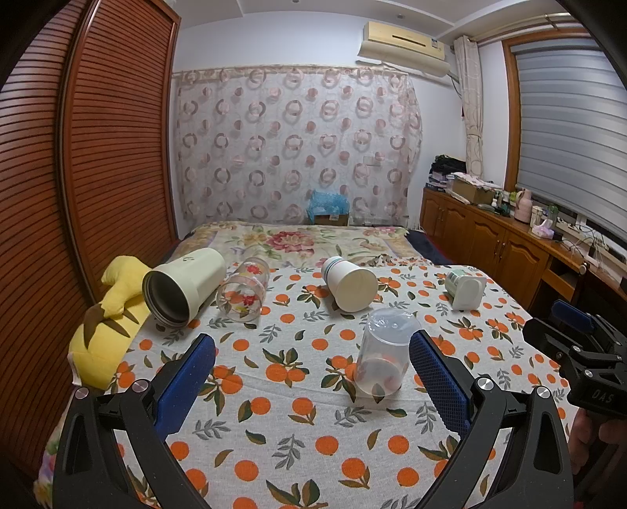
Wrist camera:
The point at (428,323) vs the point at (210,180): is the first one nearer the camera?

Yes.

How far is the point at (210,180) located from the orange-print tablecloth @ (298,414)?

Just about 222.0 cm.

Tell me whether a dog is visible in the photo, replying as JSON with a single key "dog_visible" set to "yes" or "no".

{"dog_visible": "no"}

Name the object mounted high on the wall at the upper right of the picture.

An air conditioner

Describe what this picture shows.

A gripper with blue pads reaches toward several cups and containers on an orange-patterned cloth in a bedroom with a patterned curtain and wooden cabinets.

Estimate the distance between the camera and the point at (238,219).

Somewhere near 217.9 cm.

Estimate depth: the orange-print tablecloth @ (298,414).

I'd say 20.6 cm.

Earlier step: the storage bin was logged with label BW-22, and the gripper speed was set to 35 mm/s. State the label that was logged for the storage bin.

The storage bin was logged with label BW-22.

